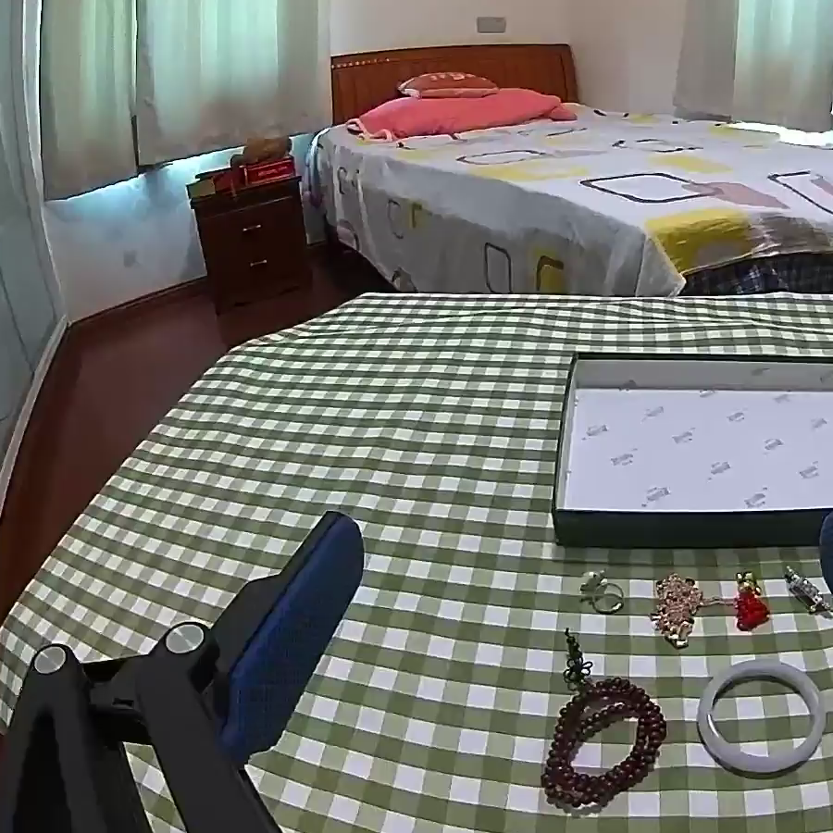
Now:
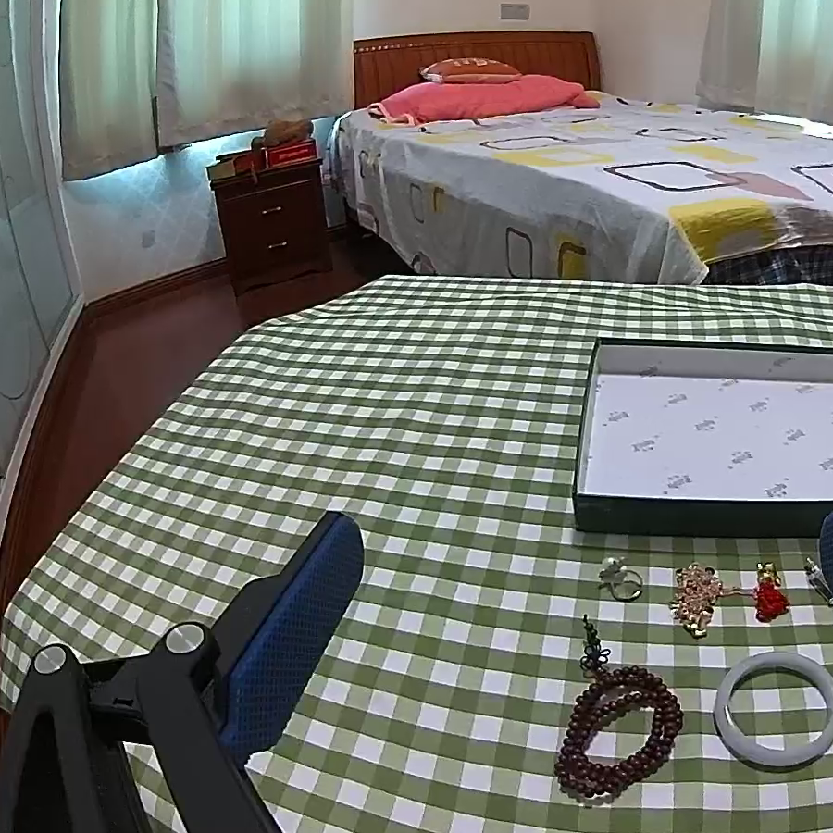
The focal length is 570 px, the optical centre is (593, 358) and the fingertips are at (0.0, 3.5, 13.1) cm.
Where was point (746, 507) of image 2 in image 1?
[725, 518]
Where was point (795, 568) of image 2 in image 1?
[775, 577]
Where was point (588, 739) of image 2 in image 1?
[573, 750]
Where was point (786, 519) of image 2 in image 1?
[765, 528]
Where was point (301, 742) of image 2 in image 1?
[291, 759]
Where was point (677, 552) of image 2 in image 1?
[658, 563]
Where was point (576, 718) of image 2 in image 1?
[561, 730]
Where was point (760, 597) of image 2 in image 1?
[740, 606]
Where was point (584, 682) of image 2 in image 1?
[568, 695]
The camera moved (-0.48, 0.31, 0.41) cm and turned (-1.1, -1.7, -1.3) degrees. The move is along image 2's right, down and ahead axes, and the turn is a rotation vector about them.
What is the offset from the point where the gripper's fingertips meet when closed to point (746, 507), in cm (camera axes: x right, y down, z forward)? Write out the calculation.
In image 1: (725, 518)
Lens distortion: small
Corrected for the turn = (725, 518) rotated by (1.1, 1.7, 1.3) degrees = (739, 511)
Disparity in x = 739 - 746 = -7 px, too small to triangulate
Depth ≈ 34.1 cm
Right of the camera ≈ 9.7 cm
Down from the camera ≈ 9.4 cm
Offset = (right, down, depth) - fingertips = (9.7, 9.4, 34.1) - (0.0, 3.5, 13.1) = (9.7, 5.9, 21.0) cm
If I closed now, would that point be between the fingertips? no
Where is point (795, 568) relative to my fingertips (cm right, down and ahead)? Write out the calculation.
In image 1: (775, 577)
Lens distortion: too large to triangulate
Depth ≈ 33.5 cm
Right of the camera ≈ 13.1 cm
Down from the camera ≈ 13.6 cm
Offset = (right, down, depth) - fingertips = (13.1, 13.6, 33.5) - (0.0, 3.5, 13.1) = (13.1, 10.1, 20.4) cm
If I closed now, would that point be between the fingertips? no
